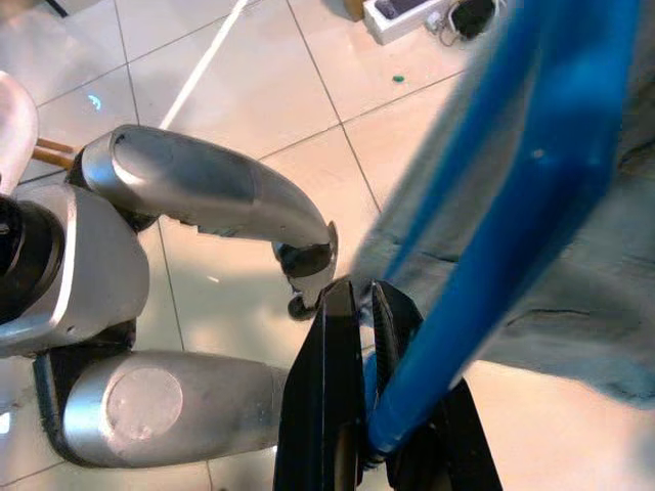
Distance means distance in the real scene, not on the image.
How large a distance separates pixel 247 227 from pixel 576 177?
0.427m

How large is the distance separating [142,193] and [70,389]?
15.4 centimetres

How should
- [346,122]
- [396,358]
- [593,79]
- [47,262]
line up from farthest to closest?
[346,122], [47,262], [396,358], [593,79]

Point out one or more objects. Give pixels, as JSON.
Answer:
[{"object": "hanger", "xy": [482, 256]}]

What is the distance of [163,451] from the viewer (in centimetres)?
27.5

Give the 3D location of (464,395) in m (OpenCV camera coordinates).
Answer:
(0.024, 0.026, 0.070)

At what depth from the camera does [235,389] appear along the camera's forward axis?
0.333 meters

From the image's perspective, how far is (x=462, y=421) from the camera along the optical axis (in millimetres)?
67

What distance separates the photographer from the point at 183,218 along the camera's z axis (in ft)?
1.288

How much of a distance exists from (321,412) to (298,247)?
0.533 metres

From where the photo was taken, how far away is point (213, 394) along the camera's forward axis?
307 millimetres

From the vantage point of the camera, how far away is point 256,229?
476mm

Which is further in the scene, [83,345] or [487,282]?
[83,345]

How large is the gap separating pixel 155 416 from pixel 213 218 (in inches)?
7.80

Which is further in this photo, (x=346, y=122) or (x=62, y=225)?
(x=346, y=122)

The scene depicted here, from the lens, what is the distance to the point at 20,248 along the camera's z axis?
0.762ft

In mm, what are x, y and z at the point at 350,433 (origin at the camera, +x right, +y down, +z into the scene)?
(4, 30, 63)

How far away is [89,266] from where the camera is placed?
26.6 cm
